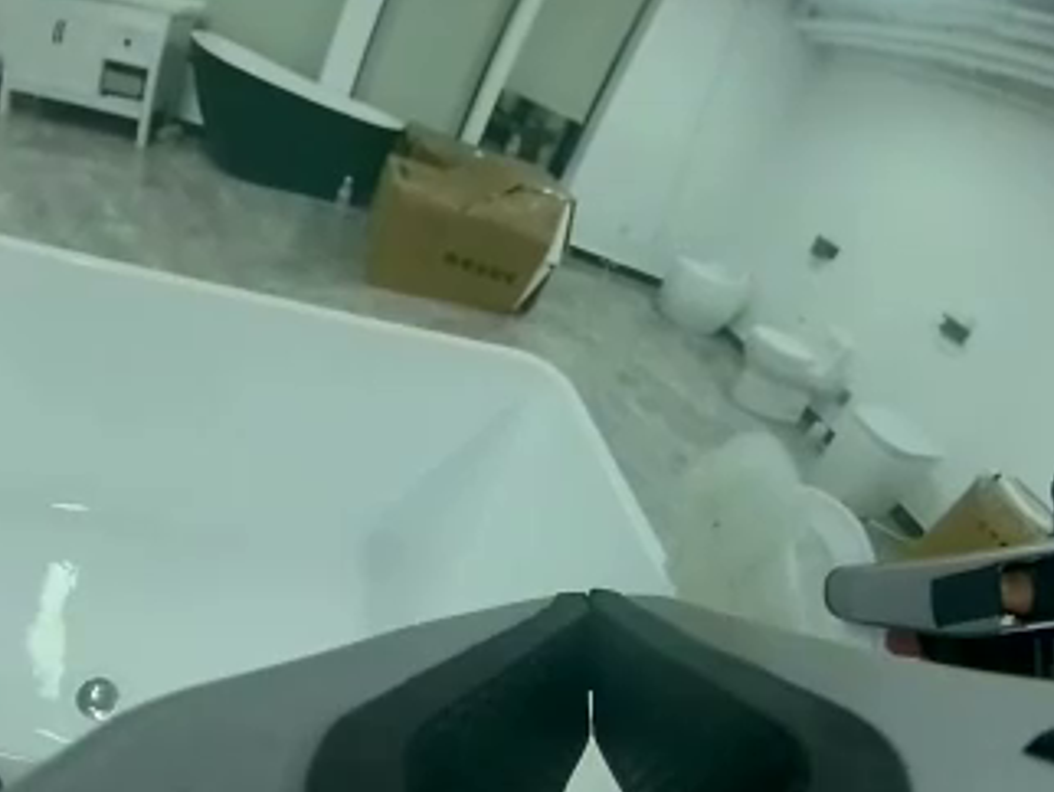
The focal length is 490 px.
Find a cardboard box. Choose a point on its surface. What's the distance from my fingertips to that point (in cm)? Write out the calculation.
Where the fingertips would meet: at (607, 579), depth ≈ 11.0 cm
Cardboard box: at (466, 224), depth ≈ 205.4 cm
Ahead = object depth − fingertip depth = 205.4 − 11.0 = 194.4 cm
Right of the fingertips ≈ -46.5 cm
Down from the fingertips ≈ -59.8 cm
Straight-line distance = √(ahead² + right² + down²) = √(194.4² + (-46.5)² + (-59.8)²) = 208.6 cm
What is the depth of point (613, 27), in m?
3.268
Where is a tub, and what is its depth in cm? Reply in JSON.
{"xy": [145, 482], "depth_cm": 68.6}
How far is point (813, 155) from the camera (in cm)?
359.1
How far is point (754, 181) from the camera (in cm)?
404.9
